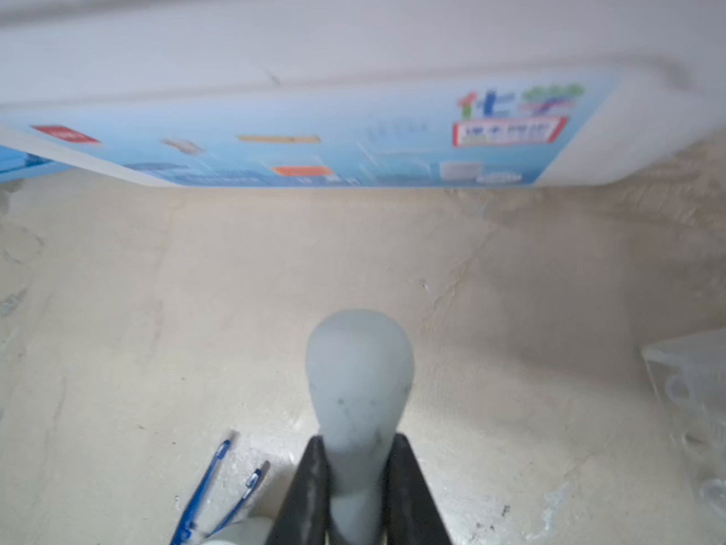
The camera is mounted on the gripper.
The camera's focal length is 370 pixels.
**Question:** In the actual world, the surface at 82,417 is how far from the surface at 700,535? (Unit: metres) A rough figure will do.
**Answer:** Straight line: 0.32 metres.

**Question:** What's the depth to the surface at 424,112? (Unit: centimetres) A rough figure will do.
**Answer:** Its depth is about 9 centimetres.

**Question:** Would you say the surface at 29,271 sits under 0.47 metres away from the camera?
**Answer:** yes

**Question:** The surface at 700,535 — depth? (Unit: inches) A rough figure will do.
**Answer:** 6 inches.

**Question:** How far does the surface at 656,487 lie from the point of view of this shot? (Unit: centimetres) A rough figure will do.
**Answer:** It's 16 centimetres away.

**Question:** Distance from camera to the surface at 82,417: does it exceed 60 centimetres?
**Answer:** no

